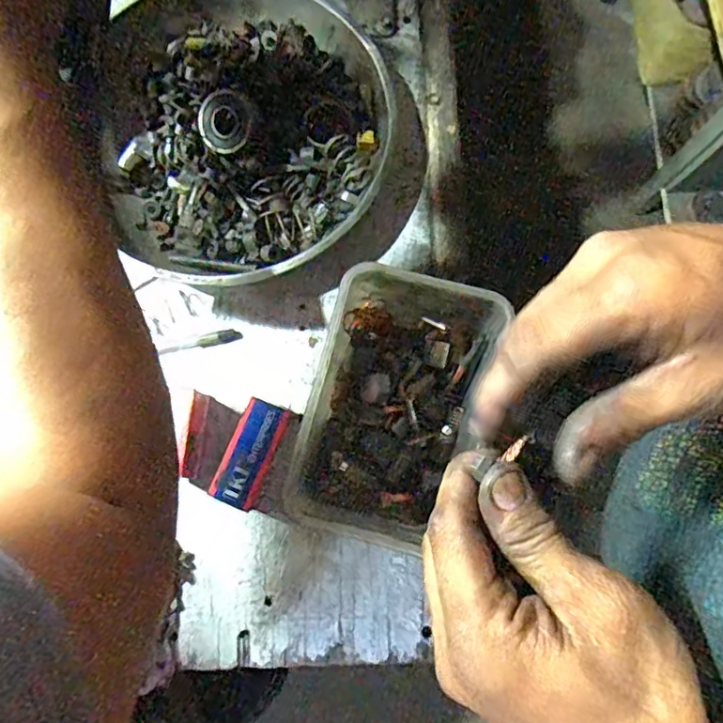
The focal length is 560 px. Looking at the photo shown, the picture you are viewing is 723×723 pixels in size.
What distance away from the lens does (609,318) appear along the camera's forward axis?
0.636 ft

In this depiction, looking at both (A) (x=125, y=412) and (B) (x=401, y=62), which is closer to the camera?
(A) (x=125, y=412)

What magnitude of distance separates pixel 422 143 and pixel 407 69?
0.069 m

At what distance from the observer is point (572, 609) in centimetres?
19.6

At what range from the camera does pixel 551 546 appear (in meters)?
0.208

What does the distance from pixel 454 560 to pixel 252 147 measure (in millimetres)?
347

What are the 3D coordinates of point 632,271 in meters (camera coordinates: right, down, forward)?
(0.093, -0.031, 0.193)

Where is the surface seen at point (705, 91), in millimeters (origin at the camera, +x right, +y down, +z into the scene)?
(739, -580, 1199)

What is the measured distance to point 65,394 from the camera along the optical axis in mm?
220

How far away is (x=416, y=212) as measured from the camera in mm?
454

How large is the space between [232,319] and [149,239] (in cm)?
8.8

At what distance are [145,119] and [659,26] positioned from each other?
4.300ft

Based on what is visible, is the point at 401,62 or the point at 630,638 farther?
the point at 401,62

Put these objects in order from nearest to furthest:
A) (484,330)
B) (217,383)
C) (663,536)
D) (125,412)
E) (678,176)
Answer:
(125,412), (663,536), (484,330), (217,383), (678,176)

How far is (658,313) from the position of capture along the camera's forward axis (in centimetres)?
18.9

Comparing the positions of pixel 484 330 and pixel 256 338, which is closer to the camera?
pixel 484 330

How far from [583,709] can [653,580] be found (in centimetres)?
14.7

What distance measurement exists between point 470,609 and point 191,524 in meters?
0.273

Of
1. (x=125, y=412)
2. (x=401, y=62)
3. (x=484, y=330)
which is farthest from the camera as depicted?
(x=401, y=62)

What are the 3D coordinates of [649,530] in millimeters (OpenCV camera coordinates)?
(167, 99, 324)

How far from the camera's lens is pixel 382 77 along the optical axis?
41.9cm

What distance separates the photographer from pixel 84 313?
0.771 ft

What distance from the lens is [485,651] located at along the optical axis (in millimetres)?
192
